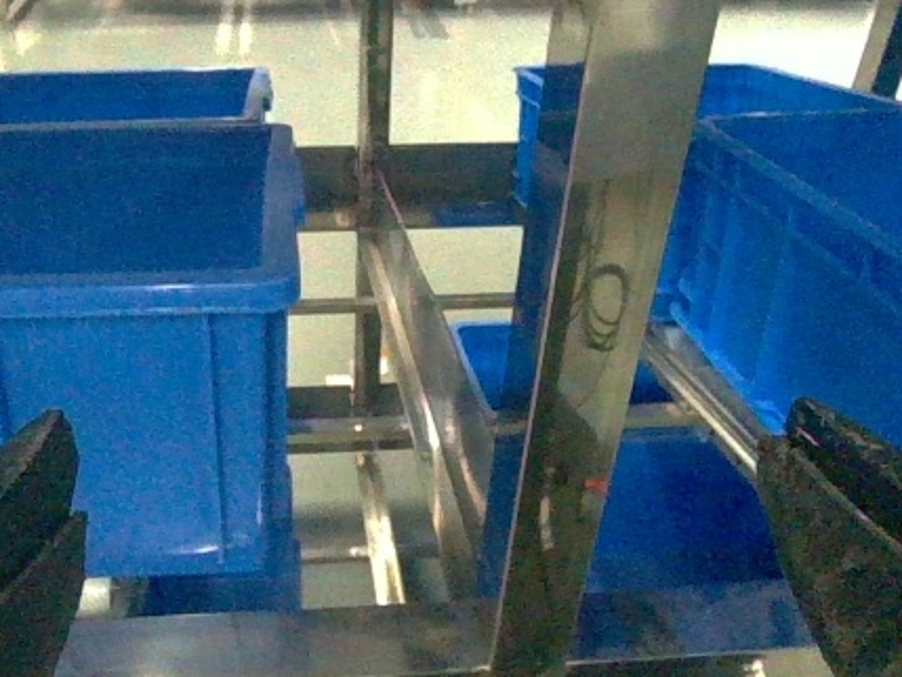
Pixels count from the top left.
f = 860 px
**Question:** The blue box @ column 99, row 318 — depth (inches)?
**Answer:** about 14.9 in

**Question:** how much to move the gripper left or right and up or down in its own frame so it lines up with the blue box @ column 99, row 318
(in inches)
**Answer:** left 4.8 in, down 6.2 in

